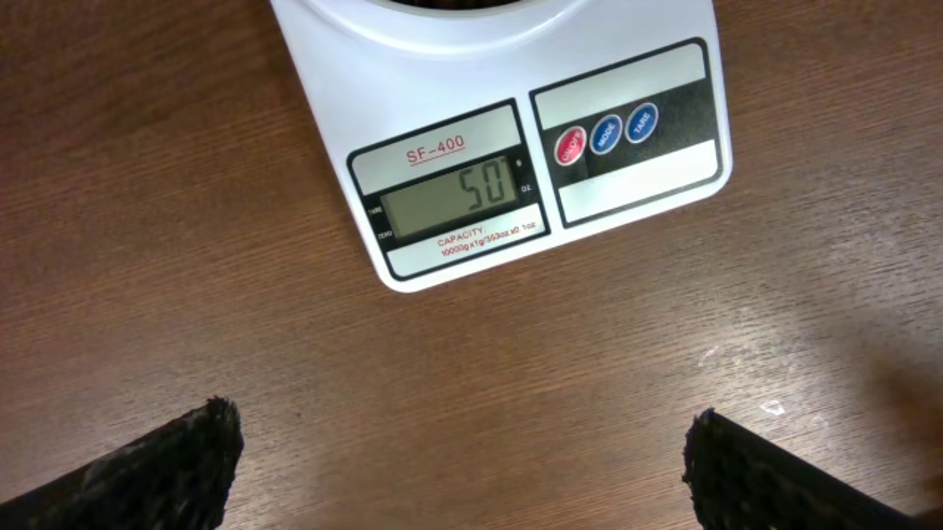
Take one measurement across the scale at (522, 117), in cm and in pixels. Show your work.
Actual size ~ 15.8 cm
Edge pixels: (326, 145), (730, 145)
Size in pixels = 730 - 326 = 404 px
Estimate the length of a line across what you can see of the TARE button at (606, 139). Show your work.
Actual size ~ 1.4 cm
Edge pixels: (606, 117), (606, 153)
Size in pixels = 153 - 117 = 36 px
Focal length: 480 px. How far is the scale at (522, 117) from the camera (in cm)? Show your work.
Distance from the camera = focal length * actual size / size in pixels = 480 * 15.8 / 404 = 18.8 cm
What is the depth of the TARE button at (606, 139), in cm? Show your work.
Distance from the camera = focal length * actual size / size in pixels = 480 * 1.4 / 36 = 18.7 cm
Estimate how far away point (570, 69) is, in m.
0.18
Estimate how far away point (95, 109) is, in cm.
19.6
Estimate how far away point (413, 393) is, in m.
0.23
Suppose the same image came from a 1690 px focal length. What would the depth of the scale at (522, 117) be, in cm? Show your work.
Distance from the camera = focal length * actual size / size in pixels = 1690 * 15.8 / 404 = 66.1 cm
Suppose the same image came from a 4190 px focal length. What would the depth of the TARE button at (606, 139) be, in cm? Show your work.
Distance from the camera = focal length * actual size / size in pixels = 4190 * 1.4 / 36 = 162.9 cm
